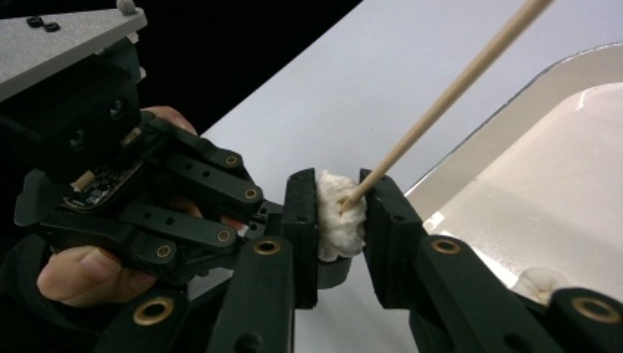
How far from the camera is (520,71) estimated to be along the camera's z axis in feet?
0.643

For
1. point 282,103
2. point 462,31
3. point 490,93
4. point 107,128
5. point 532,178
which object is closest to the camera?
point 107,128

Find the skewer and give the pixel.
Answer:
(459, 84)

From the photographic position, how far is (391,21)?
355mm

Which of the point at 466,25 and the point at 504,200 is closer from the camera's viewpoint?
the point at 504,200

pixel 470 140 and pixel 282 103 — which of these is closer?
pixel 470 140

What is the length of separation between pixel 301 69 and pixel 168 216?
32.2 centimetres

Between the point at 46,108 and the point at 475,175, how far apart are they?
180mm

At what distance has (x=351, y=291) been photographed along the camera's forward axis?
165mm

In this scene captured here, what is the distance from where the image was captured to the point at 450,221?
0.514ft

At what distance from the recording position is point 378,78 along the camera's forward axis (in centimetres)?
28.9

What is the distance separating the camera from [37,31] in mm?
100

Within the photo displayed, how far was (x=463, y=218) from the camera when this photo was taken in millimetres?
154

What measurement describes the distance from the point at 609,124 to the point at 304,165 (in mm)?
186

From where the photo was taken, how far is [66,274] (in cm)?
12.9

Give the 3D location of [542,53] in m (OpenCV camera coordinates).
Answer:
(0.143, -0.075, 0.195)

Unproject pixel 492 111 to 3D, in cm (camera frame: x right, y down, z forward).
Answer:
(10.8, -3.9, 18.8)

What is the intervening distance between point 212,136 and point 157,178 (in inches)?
12.06
